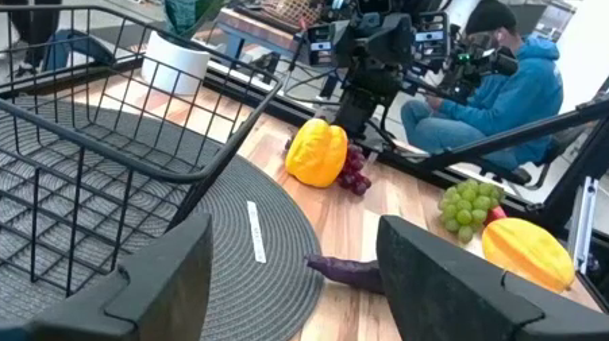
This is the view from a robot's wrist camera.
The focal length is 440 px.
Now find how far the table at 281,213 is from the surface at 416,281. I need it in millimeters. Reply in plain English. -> About 376mm.
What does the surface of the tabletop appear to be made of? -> The tabletop appears to be made of wood.
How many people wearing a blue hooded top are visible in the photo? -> There is one person wearing a blue hooded top.
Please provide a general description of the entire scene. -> The photo shows a workspace viewed from between two dark gripper fingers, with a black wire basket on a round grey mat and several colourful produce items nearby. Robotic equipment stands at the far edge of the work surface. In the background, a person in a blue hooded top and a dark hat is seated.
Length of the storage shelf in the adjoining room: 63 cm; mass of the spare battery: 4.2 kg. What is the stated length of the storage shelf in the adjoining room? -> 63 cm
